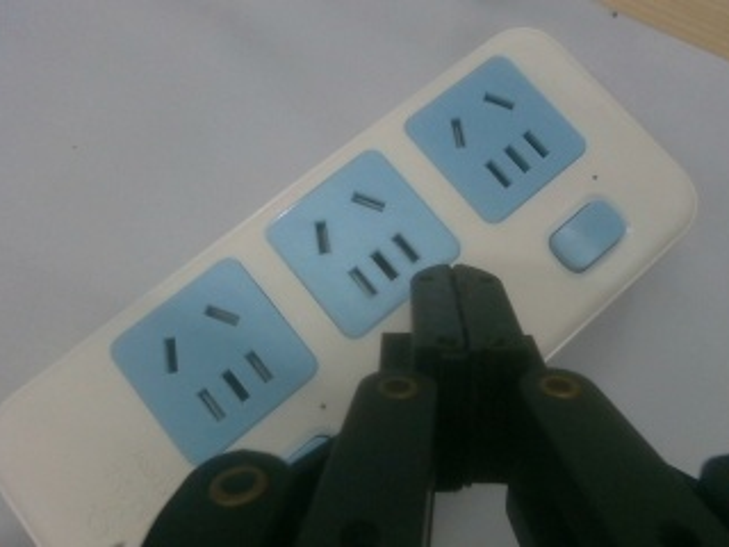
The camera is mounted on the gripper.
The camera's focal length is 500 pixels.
What's the straight distance from the surface at (657,436) over to the power strip @ (358,263)? roughly 9.8 cm
Calculate the distance from the surface at (64,324) to the surface at (64,452). 4.7 cm
Quick one: depth of the power strip @ (358,263)? It's about 11.4 cm away.
Tell me if the surface at (19,80) is nearer to the camera than 30 cm. Write 1 for yes and 0 for no. 1
quick q: the surface at (151,361) under 7 cm from the cam? Write 1 for yes and 0 for no. 0
How far off is the surface at (639,142) from the surface at (19,80)? Around 18.1 cm.
Tell me if the surface at (657,436) is nearer to the camera than 30 cm. Write 1 for yes and 0 for no. 1
How far does the camera sit from the surface at (64,324)? It's roughly 14.5 cm from the lens.
